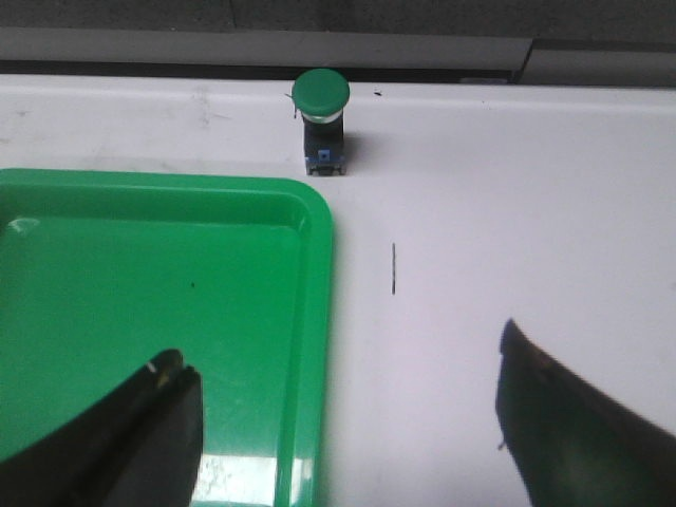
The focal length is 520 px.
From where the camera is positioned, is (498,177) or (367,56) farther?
(367,56)

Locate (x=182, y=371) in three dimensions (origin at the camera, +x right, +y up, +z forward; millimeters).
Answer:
(-31, -26, 105)

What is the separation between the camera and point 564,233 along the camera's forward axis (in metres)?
0.370

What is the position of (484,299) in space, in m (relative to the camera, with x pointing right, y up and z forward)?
(0.100, -0.039, 0.349)

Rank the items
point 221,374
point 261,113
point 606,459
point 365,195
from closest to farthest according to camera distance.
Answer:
point 606,459
point 221,374
point 365,195
point 261,113

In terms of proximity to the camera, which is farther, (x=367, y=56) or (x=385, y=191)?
(x=367, y=56)

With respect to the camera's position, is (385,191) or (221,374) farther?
(385,191)

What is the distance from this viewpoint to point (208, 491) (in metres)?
0.298

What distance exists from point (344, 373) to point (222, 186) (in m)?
0.149

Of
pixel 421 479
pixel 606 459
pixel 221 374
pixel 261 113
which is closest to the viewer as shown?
pixel 606 459

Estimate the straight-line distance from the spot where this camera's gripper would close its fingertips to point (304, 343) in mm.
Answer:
197

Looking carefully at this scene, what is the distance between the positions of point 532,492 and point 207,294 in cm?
28.2

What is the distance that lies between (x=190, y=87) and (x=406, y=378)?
29.1cm

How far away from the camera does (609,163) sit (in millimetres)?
395

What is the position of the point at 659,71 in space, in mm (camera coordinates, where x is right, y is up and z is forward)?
(259, 135, 417)

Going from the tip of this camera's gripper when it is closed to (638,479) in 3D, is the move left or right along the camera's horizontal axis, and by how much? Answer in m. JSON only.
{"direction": "right", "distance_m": 0.035}

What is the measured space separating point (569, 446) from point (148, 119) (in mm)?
406

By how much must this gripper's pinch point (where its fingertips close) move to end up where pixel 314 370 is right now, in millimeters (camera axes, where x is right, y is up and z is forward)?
(-15, -43, 187)

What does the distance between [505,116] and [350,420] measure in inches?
10.39

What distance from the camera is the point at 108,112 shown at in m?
0.423

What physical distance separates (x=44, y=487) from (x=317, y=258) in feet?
0.894

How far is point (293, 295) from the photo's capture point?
35.1 centimetres

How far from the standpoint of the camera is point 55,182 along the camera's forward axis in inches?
14.07

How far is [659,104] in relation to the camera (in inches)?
16.47

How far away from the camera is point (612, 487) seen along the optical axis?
70 millimetres

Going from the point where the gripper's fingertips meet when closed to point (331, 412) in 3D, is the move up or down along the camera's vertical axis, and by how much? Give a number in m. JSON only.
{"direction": "down", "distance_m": 0.072}

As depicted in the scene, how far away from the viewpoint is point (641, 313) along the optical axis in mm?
343
